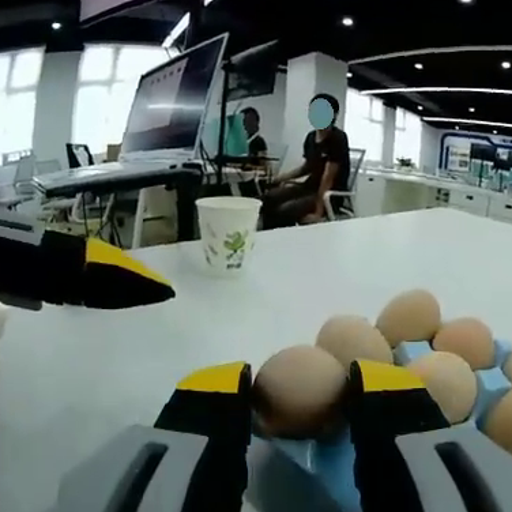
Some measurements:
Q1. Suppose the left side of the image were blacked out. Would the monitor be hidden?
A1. yes

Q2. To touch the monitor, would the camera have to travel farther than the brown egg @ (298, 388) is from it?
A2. yes

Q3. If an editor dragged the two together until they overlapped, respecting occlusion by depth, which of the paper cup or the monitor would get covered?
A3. the monitor

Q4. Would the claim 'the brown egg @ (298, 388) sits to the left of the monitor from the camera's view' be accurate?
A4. no

